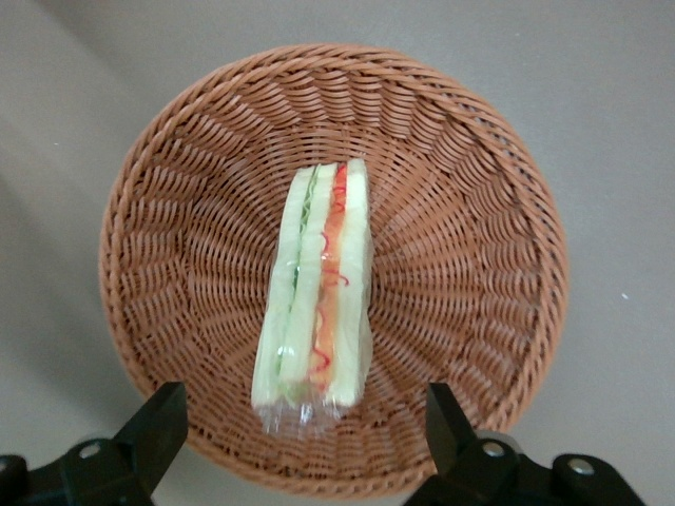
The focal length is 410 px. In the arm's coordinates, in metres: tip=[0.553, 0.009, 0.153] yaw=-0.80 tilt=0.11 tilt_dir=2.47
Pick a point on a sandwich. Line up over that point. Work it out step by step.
Sandwich: at (313, 289)
Spot straight below the gripper: (320, 361)
Offset right in the picture ≈ -0.007 m
Offset up in the picture ≈ 0.027 m
Picture right, in the arm's axes = (cos(yaw), sin(yaw)) = (cos(-0.80), sin(-0.80)) = (0.697, -0.717)
Picture up, in the arm's axes = (-sin(yaw), cos(yaw)) = (0.717, 0.697)
Move = offset right × picture right + offset up × picture up = -0.007 × (0.697, -0.717) + 0.027 × (0.717, 0.697) = (0.014, 0.024) m
Goal = tip + move = (0.553, 0.009) + (0.014, 0.024) = (0.567, 0.033) m
Length of the move = √(0.014² + 0.024²) = 0.028 m
Lined up already (within 0.02 m)? 0.028 ≥ 0.02, so no
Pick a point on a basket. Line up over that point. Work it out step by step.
Basket: at (190, 212)
Spot straight below the gripper: (320, 361)
Offset right in the picture ≈ -0.111 m
Offset up in the picture ≈ 0.062 m
Picture right, in the arm's axes = (cos(yaw), sin(yaw)) = (cos(-0.80), sin(-0.80)) = (0.697, -0.717)
Picture up, in the arm's axes = (-sin(yaw), cos(yaw)) = (0.717, 0.697)
Move = offset right × picture right + offset up × picture up = -0.111 × (0.697, -0.717) + 0.062 × (0.717, 0.697) = (-0.033, 0.123) m
Goal = tip + move = (0.553, 0.009) + (-0.033, 0.123) = (0.520, 0.132) m
Length of the move = √((-0.033)² + 0.123²) = 0.127 m
Lined up already (within 0.02 m)? 0.127 ≥ 0.02, so no
